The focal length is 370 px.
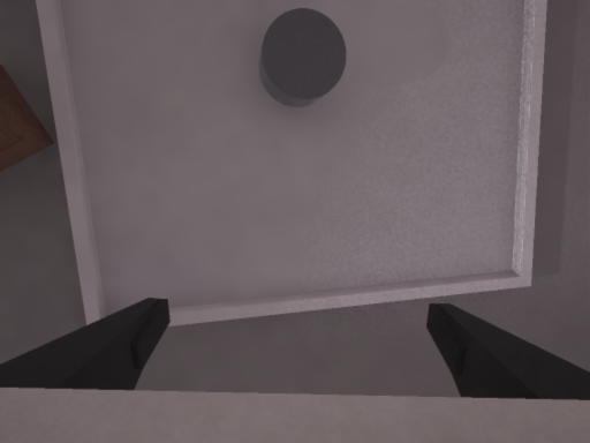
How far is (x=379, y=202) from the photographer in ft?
0.80

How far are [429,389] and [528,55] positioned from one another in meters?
0.24

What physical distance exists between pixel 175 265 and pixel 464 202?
196 mm

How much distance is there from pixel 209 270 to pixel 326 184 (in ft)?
0.30

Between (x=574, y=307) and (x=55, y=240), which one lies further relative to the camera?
(x=574, y=307)

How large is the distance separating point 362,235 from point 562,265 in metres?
0.16

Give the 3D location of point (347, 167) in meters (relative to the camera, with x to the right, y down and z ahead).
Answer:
(0.034, -0.034, 0.237)

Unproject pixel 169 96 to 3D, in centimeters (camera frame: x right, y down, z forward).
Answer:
(-7.3, -7.3, 21.5)

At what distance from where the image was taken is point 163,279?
0.760 feet

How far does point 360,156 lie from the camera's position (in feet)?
0.78

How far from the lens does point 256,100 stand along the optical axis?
223 mm

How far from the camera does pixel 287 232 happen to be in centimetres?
23.8

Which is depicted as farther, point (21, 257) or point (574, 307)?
point (574, 307)

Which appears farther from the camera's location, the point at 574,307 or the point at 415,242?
the point at 574,307

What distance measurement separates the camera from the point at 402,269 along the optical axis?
0.835 ft

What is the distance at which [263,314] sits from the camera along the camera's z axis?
0.23 metres

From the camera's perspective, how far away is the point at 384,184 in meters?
0.24
